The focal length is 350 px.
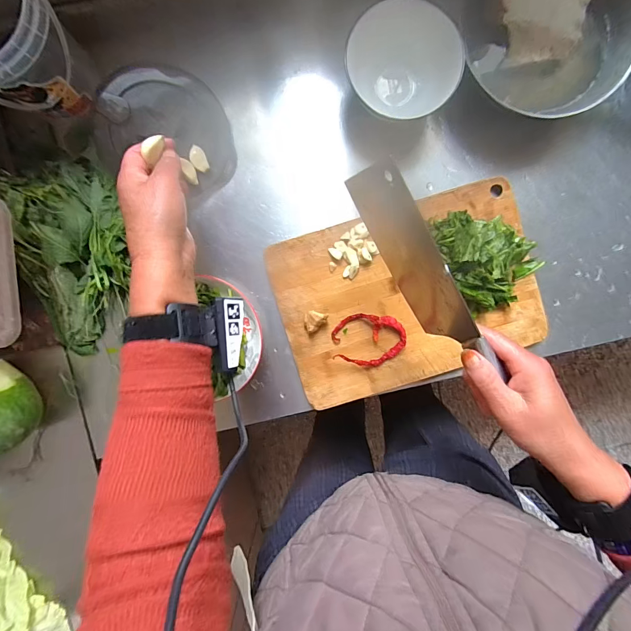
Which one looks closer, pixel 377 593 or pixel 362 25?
pixel 377 593

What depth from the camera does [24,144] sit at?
44.6 cm

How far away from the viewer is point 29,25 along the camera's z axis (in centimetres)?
30.1

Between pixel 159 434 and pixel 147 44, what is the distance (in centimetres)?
45.3

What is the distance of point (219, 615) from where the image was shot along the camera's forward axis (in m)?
0.234

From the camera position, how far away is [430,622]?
0.580 ft

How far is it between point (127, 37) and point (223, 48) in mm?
112

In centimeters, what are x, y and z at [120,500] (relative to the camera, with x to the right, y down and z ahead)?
(-12.7, 12.0, 23.6)

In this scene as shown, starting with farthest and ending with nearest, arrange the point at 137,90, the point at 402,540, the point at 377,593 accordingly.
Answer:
1. the point at 137,90
2. the point at 402,540
3. the point at 377,593

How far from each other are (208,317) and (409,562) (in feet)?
0.777

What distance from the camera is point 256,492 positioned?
4.357 ft

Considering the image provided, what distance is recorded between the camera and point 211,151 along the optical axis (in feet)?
1.419

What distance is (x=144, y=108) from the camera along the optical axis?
410 millimetres

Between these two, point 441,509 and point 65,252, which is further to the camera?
point 65,252

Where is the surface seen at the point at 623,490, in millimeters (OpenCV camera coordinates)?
(235, 133, 266)

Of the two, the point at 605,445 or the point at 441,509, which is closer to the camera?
the point at 441,509

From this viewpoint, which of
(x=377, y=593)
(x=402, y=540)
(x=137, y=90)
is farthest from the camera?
(x=137, y=90)

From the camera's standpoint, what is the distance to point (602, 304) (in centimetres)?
45.5

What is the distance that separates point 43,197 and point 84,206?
0.039 meters

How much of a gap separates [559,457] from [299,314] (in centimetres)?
29.4

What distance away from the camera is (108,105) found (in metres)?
0.396

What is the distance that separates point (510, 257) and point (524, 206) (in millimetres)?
105

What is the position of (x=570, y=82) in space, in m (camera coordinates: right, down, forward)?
(0.310, -0.284, 0.410)
